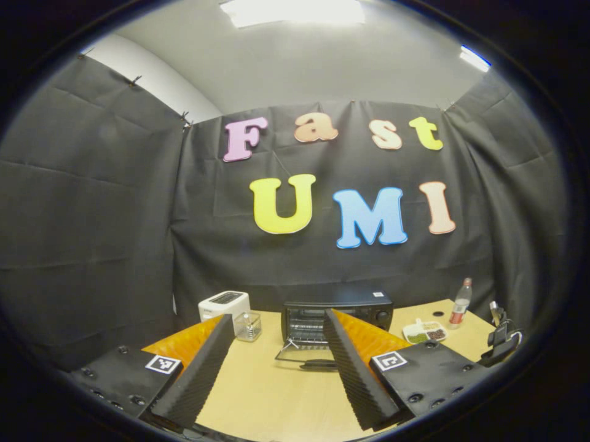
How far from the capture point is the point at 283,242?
0.968 metres

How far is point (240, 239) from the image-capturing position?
0.996 meters

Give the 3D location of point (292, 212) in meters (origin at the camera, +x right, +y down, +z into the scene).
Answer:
(-0.014, -0.048, 1.001)

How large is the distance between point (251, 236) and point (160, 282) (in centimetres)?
59.5

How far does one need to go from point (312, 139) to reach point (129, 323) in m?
1.521

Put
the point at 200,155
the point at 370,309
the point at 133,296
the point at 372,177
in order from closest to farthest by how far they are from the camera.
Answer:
the point at 370,309 → the point at 133,296 → the point at 372,177 → the point at 200,155

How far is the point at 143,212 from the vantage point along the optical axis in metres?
0.813

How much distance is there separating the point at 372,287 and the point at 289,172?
76.8 cm

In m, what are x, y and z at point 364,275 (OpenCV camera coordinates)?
(0.341, 0.295, 0.882)

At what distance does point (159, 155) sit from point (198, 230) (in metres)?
0.630

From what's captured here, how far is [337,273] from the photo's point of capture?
2.964 feet

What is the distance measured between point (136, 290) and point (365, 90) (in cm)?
306.8

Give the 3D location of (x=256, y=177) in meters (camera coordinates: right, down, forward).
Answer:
(-0.212, -0.281, 1.062)

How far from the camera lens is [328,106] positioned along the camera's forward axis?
1113 mm

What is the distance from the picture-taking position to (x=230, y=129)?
117.9 cm

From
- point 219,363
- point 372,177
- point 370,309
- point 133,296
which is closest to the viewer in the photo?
point 219,363

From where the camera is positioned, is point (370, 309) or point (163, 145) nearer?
point (370, 309)

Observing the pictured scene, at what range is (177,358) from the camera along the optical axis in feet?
0.210

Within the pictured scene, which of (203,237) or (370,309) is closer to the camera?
(370,309)

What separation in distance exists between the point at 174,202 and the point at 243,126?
73.6 centimetres

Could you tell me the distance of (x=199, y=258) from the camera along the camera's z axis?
981 millimetres

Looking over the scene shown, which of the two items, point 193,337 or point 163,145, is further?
point 163,145

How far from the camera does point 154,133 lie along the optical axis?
936mm
